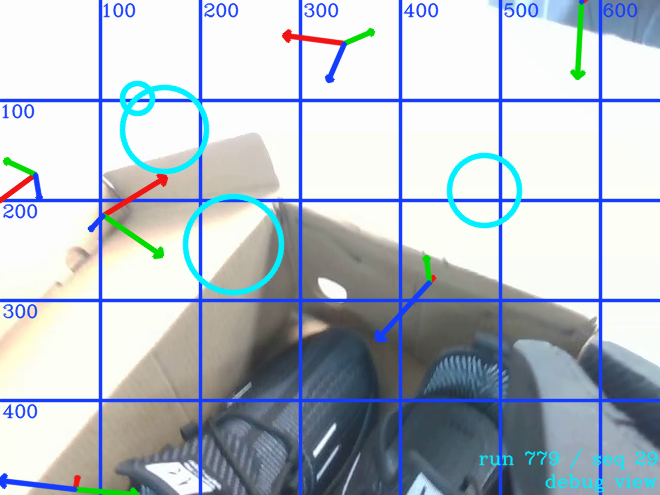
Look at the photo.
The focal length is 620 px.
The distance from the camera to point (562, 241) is 55 centimeters.
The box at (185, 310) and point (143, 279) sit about 8 centimeters from each other.
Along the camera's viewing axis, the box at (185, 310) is 37 centimeters out.
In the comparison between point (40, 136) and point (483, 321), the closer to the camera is point (483, 321).
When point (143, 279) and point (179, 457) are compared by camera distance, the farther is point (143, 279).
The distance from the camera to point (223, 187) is 46 centimeters.
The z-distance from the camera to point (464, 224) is 57 centimeters.
